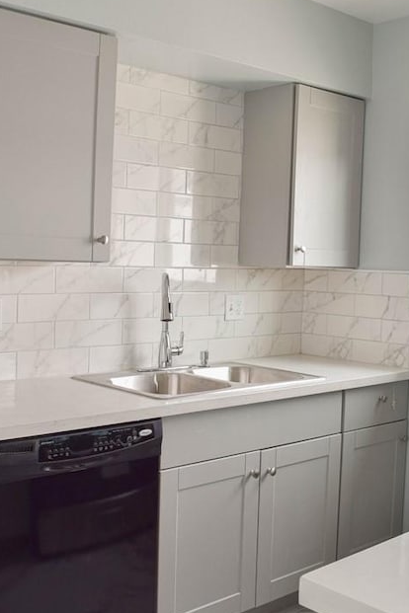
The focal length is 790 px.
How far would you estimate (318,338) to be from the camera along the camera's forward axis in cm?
398

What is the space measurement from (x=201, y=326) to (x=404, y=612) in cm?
241

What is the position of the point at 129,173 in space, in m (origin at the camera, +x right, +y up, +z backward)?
(-0.30, 0.54, -3.20)

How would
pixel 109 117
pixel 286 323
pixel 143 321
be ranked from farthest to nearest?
pixel 286 323 → pixel 143 321 → pixel 109 117

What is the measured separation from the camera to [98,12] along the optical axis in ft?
8.66

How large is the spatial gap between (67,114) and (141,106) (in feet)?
2.12

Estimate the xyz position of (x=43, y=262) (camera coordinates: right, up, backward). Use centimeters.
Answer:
(-58, 16, -284)

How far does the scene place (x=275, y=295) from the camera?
3887mm

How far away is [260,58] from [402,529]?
2.18m

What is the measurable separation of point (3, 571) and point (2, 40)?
5.18 ft

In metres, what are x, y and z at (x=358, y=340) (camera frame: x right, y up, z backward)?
(0.74, -0.16, -3.80)

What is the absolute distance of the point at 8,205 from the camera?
98.4 inches

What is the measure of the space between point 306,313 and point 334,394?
2.92 feet

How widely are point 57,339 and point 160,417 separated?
688mm

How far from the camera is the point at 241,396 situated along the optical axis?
9.12 ft

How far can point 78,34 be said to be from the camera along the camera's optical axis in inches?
103

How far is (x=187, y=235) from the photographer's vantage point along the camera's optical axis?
11.3ft

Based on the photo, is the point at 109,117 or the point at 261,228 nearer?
the point at 109,117

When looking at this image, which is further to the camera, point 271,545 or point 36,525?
point 271,545

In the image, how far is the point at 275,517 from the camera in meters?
3.00

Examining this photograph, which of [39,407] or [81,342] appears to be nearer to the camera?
[39,407]

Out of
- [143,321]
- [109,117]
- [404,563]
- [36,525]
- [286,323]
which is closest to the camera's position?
[404,563]

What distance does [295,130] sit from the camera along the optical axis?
3.40 meters
